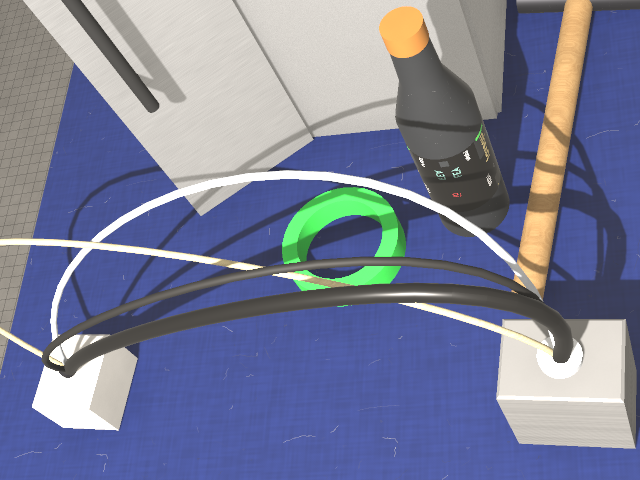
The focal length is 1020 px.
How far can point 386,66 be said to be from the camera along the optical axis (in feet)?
2.807

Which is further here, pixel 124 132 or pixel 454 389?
pixel 124 132

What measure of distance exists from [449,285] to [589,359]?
15.2 cm

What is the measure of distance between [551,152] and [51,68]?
1.699m

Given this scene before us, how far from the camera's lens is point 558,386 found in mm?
662

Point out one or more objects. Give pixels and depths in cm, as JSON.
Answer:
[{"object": "bottle", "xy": [443, 127], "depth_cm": 72.8}]

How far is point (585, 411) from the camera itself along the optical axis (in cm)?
66.7

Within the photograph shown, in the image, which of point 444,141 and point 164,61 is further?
point 164,61

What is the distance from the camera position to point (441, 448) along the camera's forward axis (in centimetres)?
76.4

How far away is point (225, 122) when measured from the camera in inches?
34.87

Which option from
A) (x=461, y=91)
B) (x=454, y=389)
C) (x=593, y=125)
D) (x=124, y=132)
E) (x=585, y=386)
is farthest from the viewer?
(x=124, y=132)

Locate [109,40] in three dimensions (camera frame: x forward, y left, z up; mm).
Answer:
(732, 151, 143)

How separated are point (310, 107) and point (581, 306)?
0.989 ft

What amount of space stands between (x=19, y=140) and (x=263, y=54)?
4.893ft

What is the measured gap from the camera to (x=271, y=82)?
0.879m

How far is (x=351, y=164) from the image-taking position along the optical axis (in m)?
0.927

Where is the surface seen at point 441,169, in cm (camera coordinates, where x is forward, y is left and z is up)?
(76.5, -9.1, 5.3)

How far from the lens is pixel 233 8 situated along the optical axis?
2.645ft
